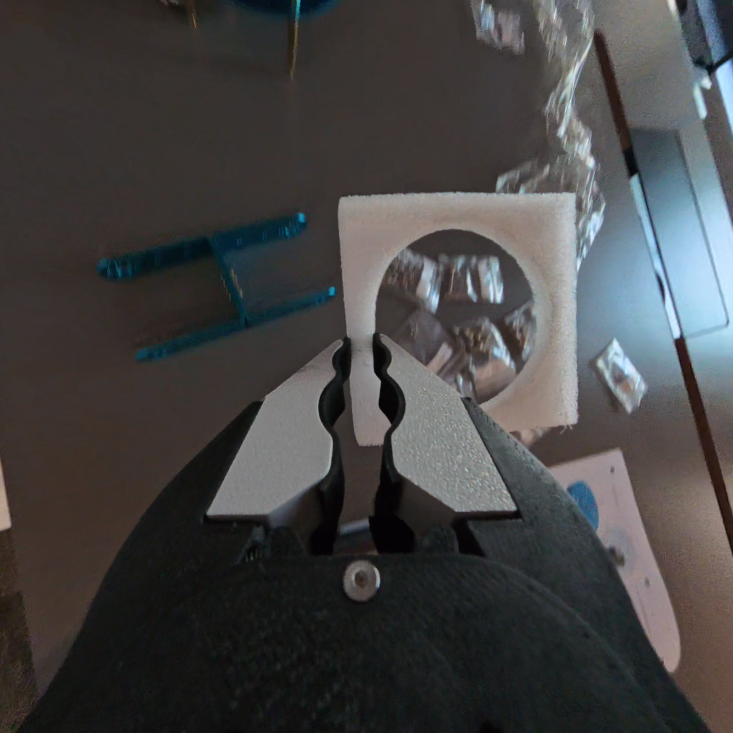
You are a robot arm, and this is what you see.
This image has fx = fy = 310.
Which is the closer of the two, point [266, 324] or point [348, 264]? Use a full sentence.
Answer: In this photo, of point [266, 324] and point [348, 264], the one closer to the camera is point [348, 264].
Point [704, 209] is how far from the camera? Use millimeters. Use a full sentence.
Answer: Point [704, 209] is at a depth of 395mm.
How far from point [266, 324] is point [672, 611]? Use millimeters. Use a full sentence.
Answer: A string stretched from point [672, 611] to point [266, 324] would measure 432mm.
